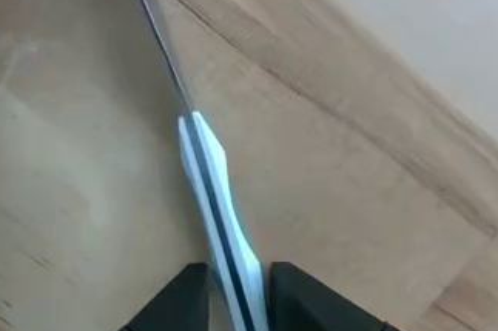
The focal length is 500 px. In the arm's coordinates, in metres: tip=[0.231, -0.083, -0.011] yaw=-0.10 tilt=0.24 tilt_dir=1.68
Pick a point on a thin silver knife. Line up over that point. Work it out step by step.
Thin silver knife: at (219, 222)
Going straight down, the gripper lands at: (250, 291)
Offset right in the image ≈ -0.008 m
Offset up in the image ≈ 0.015 m
Image right, in the arm's axes = (cos(yaw), sin(yaw)) = (cos(-0.10), sin(-0.10)) = (0.995, -0.100)
Image up, in the arm's axes = (-sin(yaw), cos(yaw)) = (0.100, 0.995)
Move = offset right * image right + offset up * image up = -0.008 * (0.995, -0.100) + 0.015 * (0.100, 0.995) = (-0.006, 0.016) m
New position = tip + move = (0.231, -0.083) + (-0.006, 0.016) = (0.225, -0.067) m
Length of the move = sqrt((-0.006)^2 + 0.016^2) = 0.017 m
Lined up before moving (within 0.02 m)? 0.017 < 0.02, so yes
